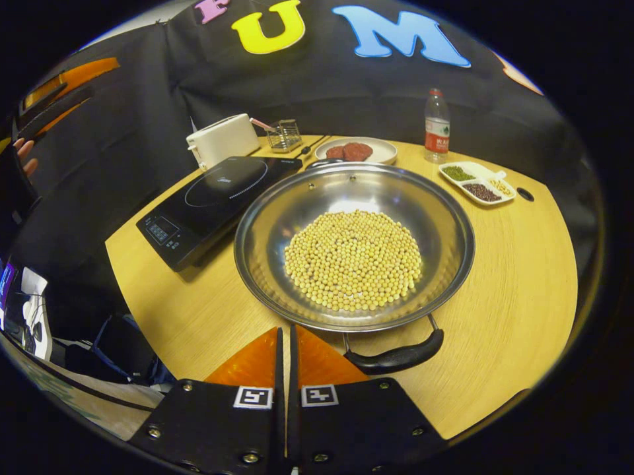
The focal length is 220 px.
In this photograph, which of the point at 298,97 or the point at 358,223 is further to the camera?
the point at 298,97

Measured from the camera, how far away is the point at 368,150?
0.502 meters

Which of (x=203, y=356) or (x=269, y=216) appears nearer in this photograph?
(x=203, y=356)

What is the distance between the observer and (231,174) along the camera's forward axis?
1.349 feet

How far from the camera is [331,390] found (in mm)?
64

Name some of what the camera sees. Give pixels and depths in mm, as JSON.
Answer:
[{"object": "pot", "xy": [354, 243], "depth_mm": 275}]

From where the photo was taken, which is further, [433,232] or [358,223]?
[358,223]

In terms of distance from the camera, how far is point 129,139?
0.666 metres

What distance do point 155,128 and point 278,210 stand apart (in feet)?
3.197

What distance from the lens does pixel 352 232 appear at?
0.289 metres

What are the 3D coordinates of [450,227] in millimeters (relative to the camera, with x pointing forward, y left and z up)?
(222, -165, 14)

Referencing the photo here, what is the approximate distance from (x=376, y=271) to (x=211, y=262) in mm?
234

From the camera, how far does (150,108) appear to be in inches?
22.56

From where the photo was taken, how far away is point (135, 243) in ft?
1.160

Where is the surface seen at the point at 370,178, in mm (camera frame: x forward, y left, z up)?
(306, -85, 101)

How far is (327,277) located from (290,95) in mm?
711

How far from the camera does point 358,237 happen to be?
11.05 inches

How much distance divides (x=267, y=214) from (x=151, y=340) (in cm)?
26.5
